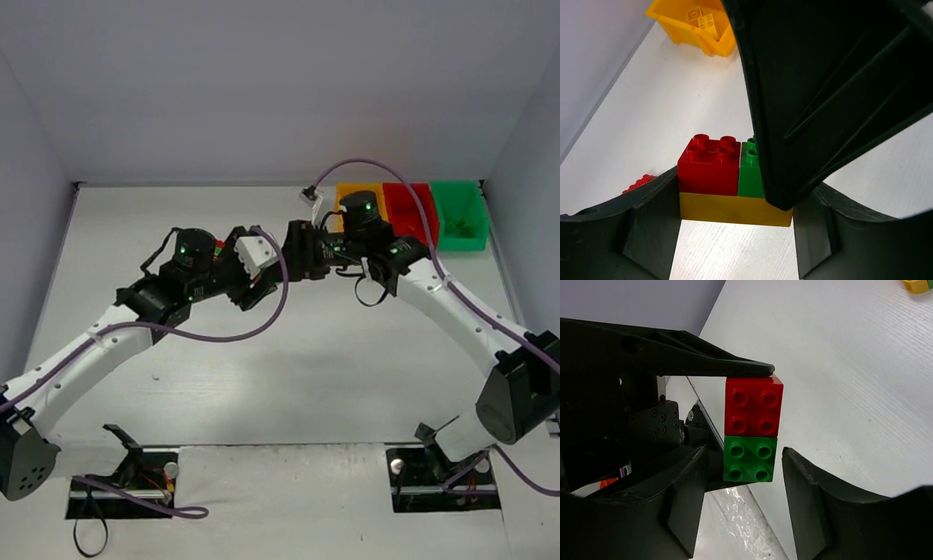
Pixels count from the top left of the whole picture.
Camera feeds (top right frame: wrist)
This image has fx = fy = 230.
Distance of the red square studded brick located at (708, 164) from the gripper fingertips? Give it in inches. Leave out the unit.

1.4

teleop check: sideways distance from claw to the green square studded brick located at (749, 171)? Give it in inches. Leave out the unit. Count left as positive.

-0.3

